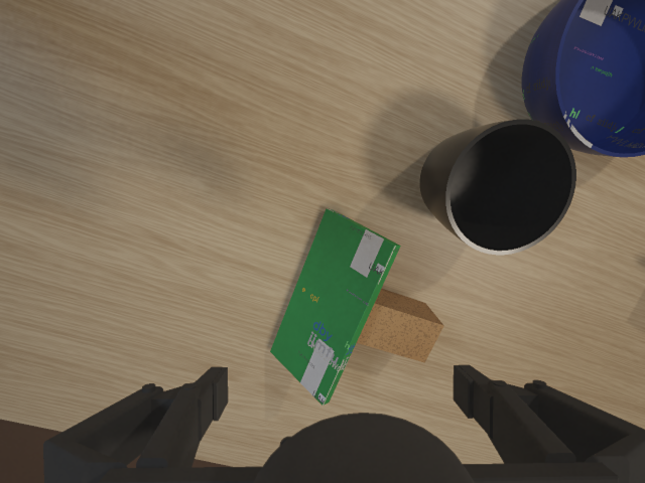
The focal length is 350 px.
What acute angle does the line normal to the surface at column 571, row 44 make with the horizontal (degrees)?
90 degrees
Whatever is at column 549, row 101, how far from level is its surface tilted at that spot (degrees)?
89 degrees
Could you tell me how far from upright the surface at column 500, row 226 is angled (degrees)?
7 degrees
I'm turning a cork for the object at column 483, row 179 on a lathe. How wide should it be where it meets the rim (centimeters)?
9.0cm
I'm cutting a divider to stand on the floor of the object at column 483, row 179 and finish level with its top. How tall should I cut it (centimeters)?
7.0cm
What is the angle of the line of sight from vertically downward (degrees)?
17 degrees
